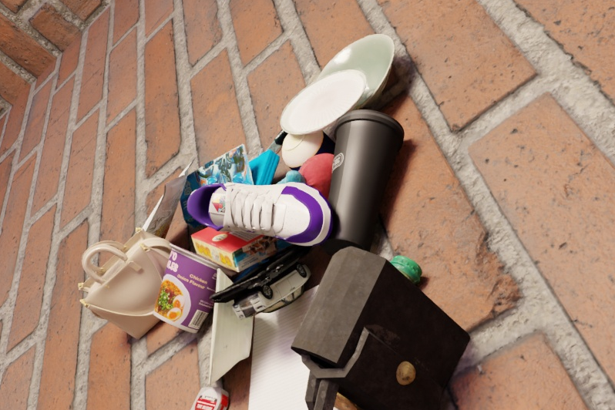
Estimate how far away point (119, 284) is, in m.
1.222
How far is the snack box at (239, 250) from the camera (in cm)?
116.3
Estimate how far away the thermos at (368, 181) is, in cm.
105.0
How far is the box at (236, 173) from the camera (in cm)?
130.8
